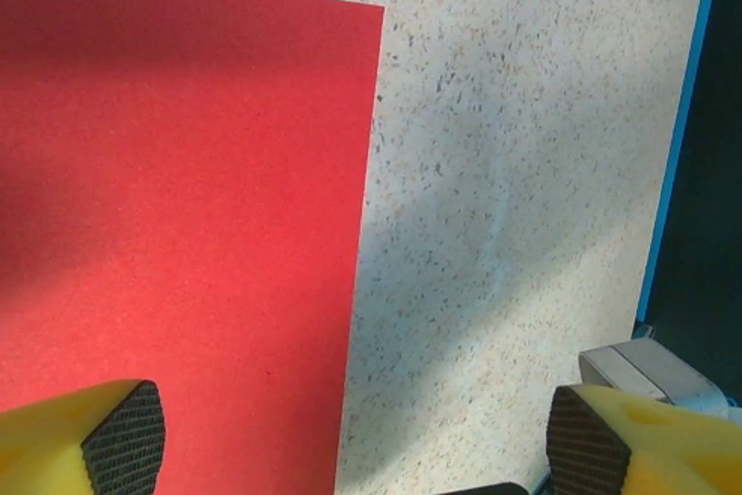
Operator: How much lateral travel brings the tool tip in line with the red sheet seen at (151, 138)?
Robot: left: 41 millimeters
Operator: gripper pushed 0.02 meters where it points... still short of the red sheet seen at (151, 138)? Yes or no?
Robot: yes
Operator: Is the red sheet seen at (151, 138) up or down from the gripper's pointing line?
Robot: up
